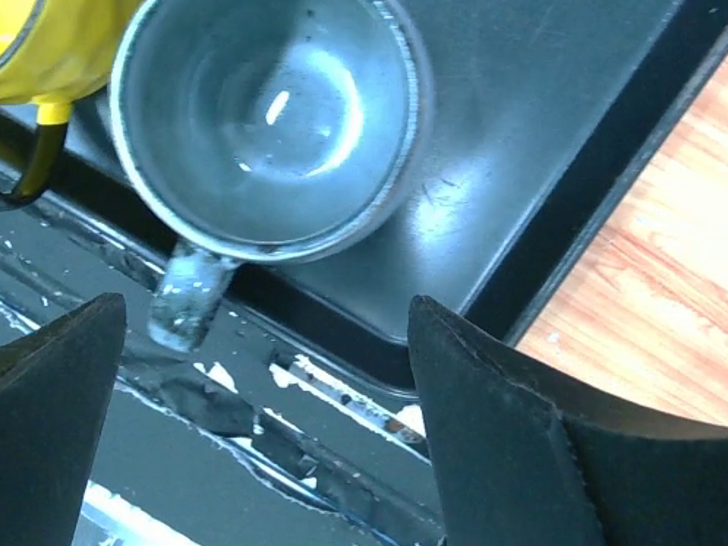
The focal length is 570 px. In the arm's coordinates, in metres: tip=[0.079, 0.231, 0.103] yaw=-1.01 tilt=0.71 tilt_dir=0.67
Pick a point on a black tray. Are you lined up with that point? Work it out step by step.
Black tray: at (574, 13)
Where the gripper would land if lowered vertically: (294, 248)
Error right in the picture ≈ 0.106 m
Error up in the picture ≈ 0.092 m
Picture right, in the arm's axes = (cos(yaw), sin(yaw)) = (cos(-1.01), sin(-1.01)) = (0.532, -0.847)
Picture up, in the arm's axes = (-sin(yaw), cos(yaw)) = (0.847, 0.532)
Move = error right × picture right + error up × picture up = 0.106 × (0.532, -0.847) + 0.092 × (0.847, 0.532) = (0.134, -0.041) m
New position = tip + move = (0.079, 0.231) + (0.134, -0.041) = (0.213, 0.190) m
Length of the move = √(0.134² + (-0.041)²) = 0.140 m
Lined up (within 0.02 m)? 0.140 ≥ 0.02, so no
